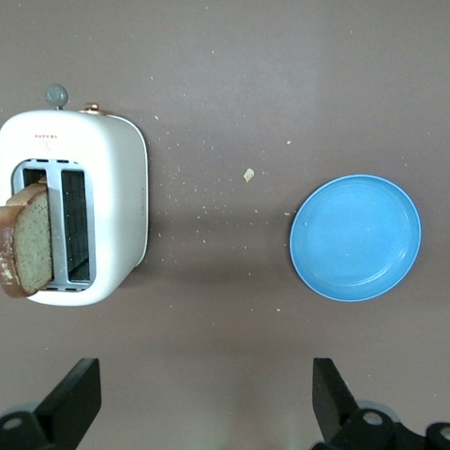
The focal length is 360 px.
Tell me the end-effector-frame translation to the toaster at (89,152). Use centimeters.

left: 13.9 cm, up: 12.3 cm and forward: 22.7 cm

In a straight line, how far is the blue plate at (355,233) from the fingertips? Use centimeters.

around 44.8 cm

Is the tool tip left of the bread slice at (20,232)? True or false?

false

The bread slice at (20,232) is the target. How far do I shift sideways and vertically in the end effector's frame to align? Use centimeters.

left: 19.1 cm and up: 4.3 cm

